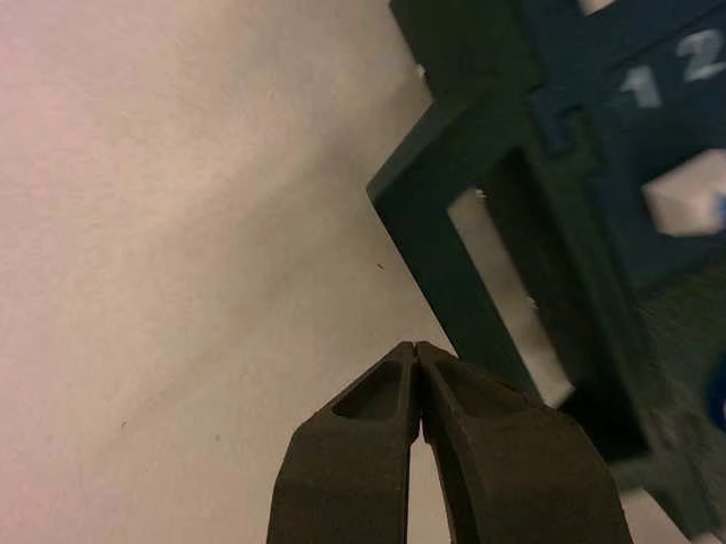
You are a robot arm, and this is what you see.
### Which is the more faraway one, the spot at (321, 492) or the spot at (549, 215)? Reply in plain English.
That would be the spot at (549, 215).

### Report the point-to-point distance between the spot at (563, 448) and the spot at (123, 340). (in centimetres) Reply in plain English.
roughly 19.2 cm

### Estimate the distance between the camera and the spot at (10, 279). (in centimetres) Reply in plain English.
Its depth is about 20.2 cm.

